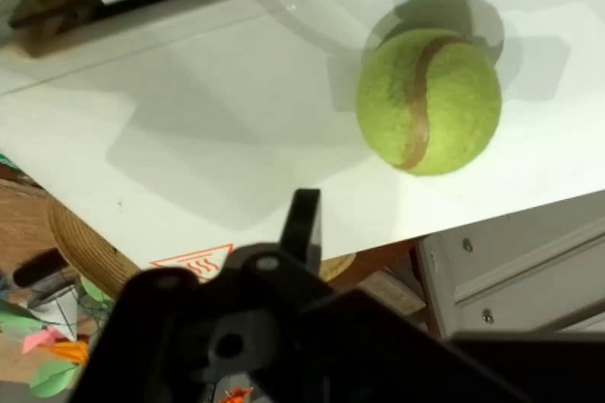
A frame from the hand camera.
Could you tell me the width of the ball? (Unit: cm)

6.1

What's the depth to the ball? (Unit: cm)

22.1

